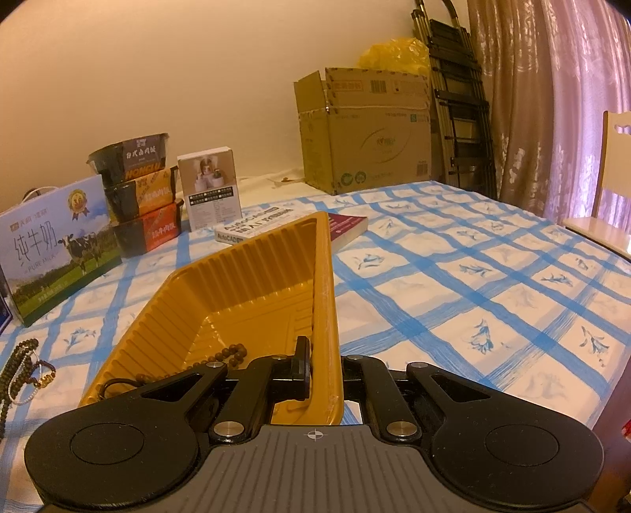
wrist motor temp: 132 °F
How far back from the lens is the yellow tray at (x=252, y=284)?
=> About 0.331 m
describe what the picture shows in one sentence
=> A black gripper is in front of an orange-yellow plastic tray with a beaded string in it, on a table with a blue and white checked cloth, with packaged boxes, stacked bowls, a cardboard box, a folded ladder and a curtain behind.
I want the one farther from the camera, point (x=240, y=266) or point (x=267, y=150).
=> Point (x=267, y=150)
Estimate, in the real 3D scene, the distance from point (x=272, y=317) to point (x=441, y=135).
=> About 1.408 m
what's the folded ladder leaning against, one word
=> Wall
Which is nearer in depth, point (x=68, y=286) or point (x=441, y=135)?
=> Point (x=68, y=286)
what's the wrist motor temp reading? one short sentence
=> The wrist motor temp reads 132 °F.
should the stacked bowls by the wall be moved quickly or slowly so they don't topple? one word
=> Slowly
